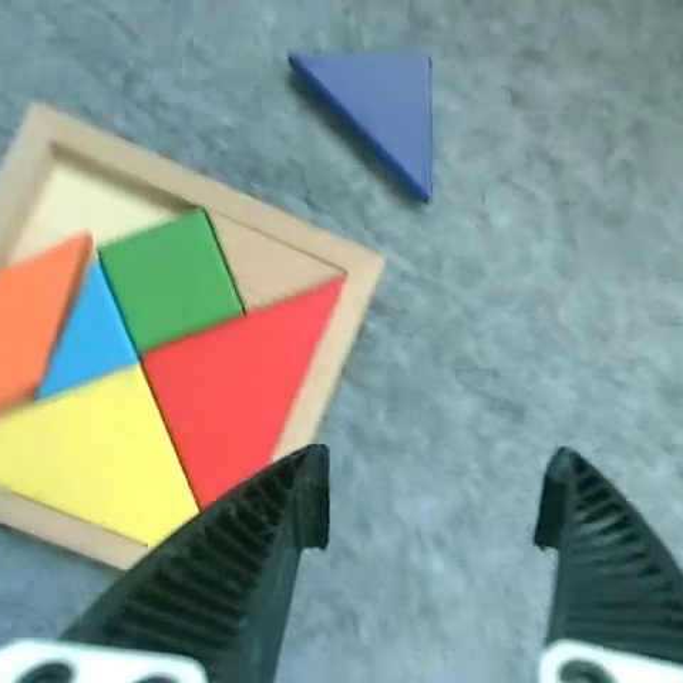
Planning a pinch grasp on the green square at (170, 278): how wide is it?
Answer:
3.5 centimeters
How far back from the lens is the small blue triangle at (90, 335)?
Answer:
19.6 centimeters
